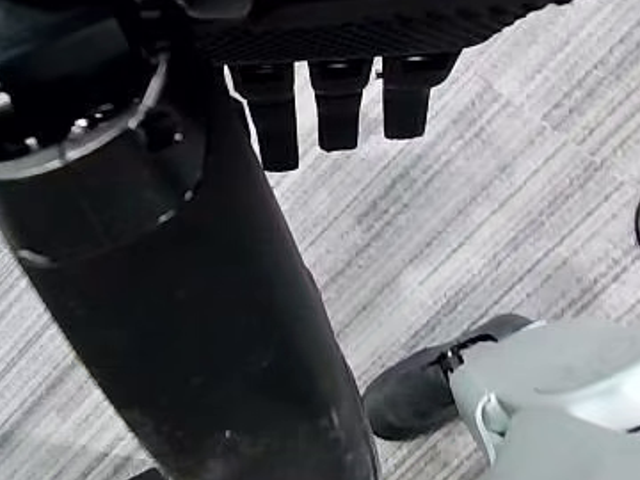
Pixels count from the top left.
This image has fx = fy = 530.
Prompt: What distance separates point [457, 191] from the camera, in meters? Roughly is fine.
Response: 0.58 m.

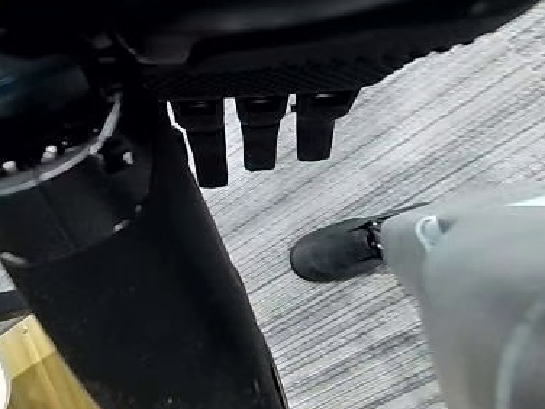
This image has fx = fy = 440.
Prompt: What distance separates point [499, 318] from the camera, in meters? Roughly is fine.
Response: 0.13 m.

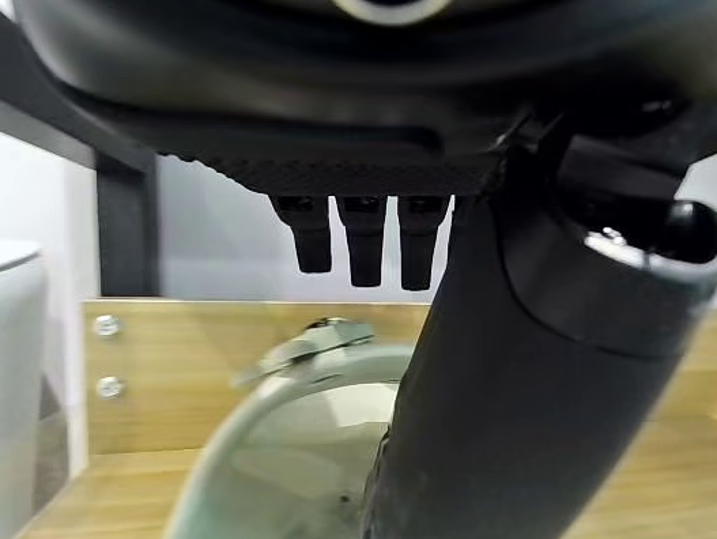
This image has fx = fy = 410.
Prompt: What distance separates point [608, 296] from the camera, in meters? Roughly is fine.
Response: 0.05 m.

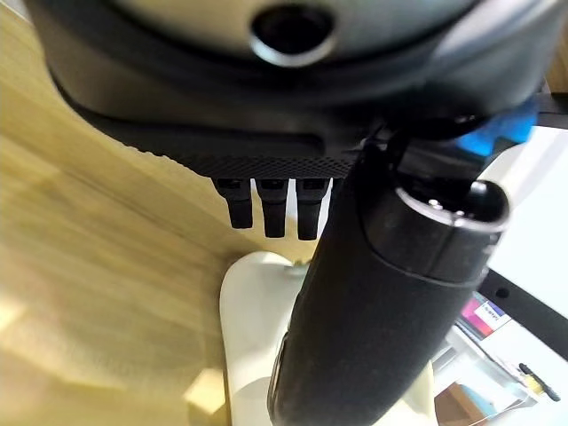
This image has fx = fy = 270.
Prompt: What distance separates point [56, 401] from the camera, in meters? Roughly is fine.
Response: 0.10 m.

